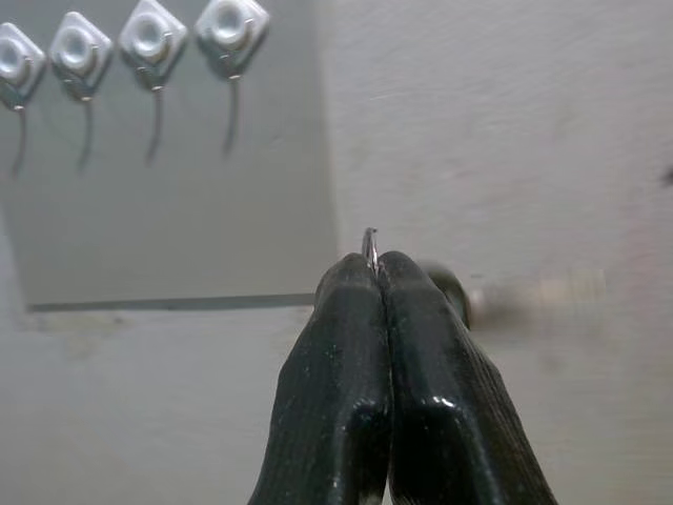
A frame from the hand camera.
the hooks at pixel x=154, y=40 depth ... 29 centimeters
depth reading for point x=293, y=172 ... 30 centimeters
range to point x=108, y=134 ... 31 centimeters
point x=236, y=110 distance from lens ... 29 centimeters
